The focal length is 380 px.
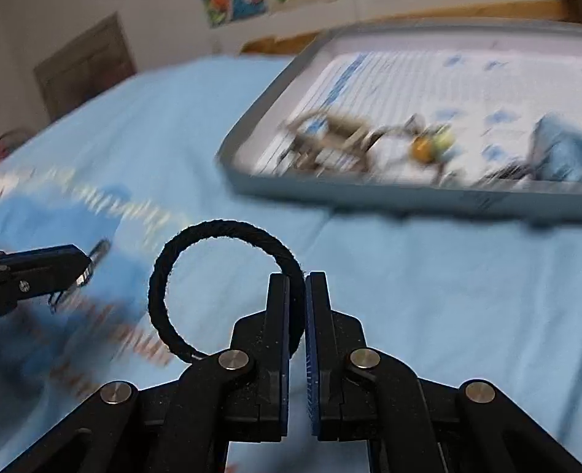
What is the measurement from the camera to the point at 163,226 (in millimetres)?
268

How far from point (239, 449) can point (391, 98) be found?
0.948 ft

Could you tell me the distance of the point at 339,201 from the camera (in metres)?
0.237

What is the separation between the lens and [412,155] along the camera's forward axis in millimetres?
246

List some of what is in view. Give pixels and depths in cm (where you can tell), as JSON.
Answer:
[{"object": "black braided hair tie", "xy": [183, 242]}, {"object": "ring", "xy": [93, 258]}, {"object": "tray", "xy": [471, 197], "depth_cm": 18.8}, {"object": "yellow bead tie", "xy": [424, 145]}]

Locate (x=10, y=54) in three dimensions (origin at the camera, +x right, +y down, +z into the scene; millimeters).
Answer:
(-1864, -1122, 1759)

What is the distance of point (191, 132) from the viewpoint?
1.123 ft

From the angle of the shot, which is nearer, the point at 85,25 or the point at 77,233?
the point at 77,233

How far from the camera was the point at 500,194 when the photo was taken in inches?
6.98

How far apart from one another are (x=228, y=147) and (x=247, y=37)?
111.9 centimetres

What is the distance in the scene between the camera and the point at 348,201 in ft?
0.766

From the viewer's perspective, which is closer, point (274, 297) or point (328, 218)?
point (274, 297)

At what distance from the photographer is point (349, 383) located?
8.2 cm

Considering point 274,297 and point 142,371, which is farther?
point 142,371

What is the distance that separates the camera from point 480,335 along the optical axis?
0.135 metres

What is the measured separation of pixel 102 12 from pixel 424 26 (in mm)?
1621

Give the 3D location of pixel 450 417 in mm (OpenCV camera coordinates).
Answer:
(33, 39, 68)

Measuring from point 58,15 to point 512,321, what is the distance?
2.193 m
